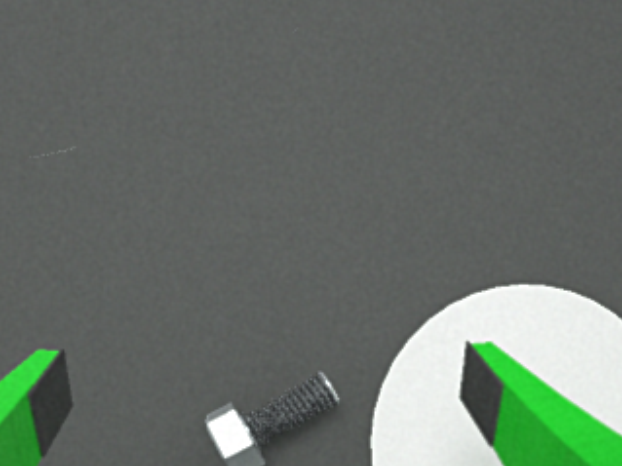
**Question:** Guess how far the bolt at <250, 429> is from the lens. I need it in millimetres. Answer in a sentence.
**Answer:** The photo places the bolt at <250, 429> at a depth of 157 millimetres.

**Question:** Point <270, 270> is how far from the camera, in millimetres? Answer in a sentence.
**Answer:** Seen from the camera, point <270, 270> lies at a depth of 197 millimetres.

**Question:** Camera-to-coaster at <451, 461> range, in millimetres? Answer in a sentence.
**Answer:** Relative to the camera, the coaster at <451, 461> sits at a depth of 157 millimetres.

